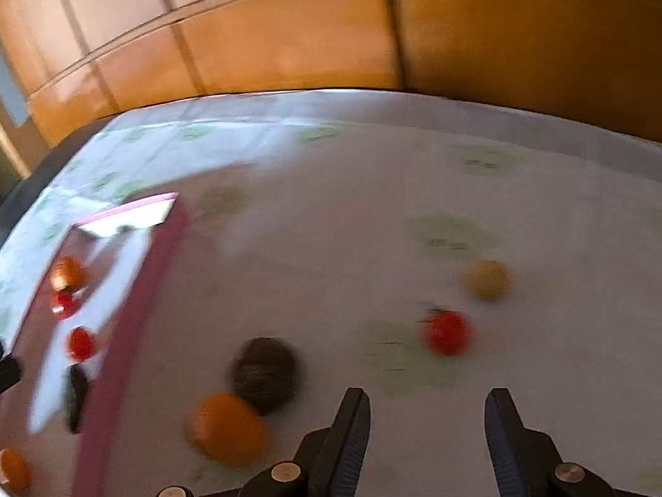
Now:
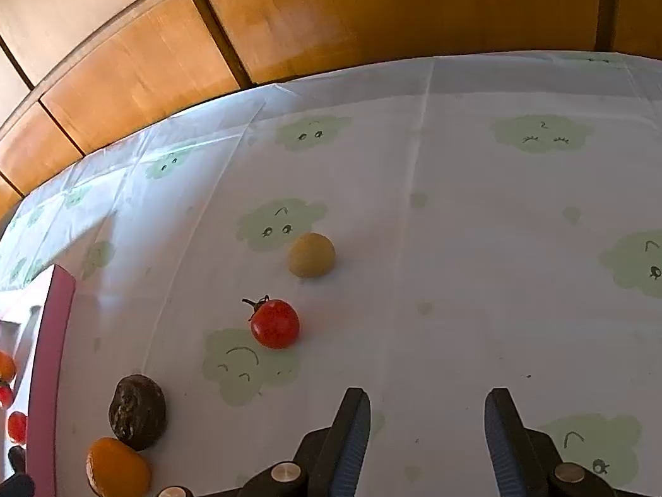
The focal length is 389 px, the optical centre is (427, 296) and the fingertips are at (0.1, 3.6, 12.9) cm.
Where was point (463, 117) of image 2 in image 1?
[621, 194]
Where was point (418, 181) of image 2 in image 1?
[583, 242]
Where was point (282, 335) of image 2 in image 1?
[455, 344]
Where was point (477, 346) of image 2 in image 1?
[615, 396]
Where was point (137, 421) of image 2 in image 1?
[273, 385]
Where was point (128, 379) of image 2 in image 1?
[266, 340]
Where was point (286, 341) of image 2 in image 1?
[455, 351]
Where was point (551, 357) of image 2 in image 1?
out of view
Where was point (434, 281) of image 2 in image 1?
[590, 334]
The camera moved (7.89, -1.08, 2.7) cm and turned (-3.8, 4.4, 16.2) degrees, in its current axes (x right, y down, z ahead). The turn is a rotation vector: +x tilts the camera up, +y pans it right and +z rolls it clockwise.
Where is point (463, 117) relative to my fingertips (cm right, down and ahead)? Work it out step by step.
In image 1: (621, 194)
Lens distortion: too large to triangulate
Depth by eye ≈ 26.0 cm
Right of the camera ≈ 2.6 cm
Down from the camera ≈ -13.0 cm
From the fingertips = (right, down, depth) - fingertips = (2.6, -13.0, 26.0) - (0.1, 3.6, 12.9) = (2.5, -16.6, 13.1) cm
If I closed now, would that point be between the fingertips? no
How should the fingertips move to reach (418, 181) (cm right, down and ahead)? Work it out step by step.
In image 1: (583, 242)
Lens distortion: too large to triangulate
Depth by eye ≈ 23.7 cm
Right of the camera ≈ -0.5 cm
Down from the camera ≈ -7.2 cm
From the fingertips = (right, down, depth) - fingertips = (-0.5, -7.2, 23.7) - (0.1, 3.6, 12.9) = (-0.6, -10.8, 10.8) cm
If I closed now, would that point be between the fingertips? no
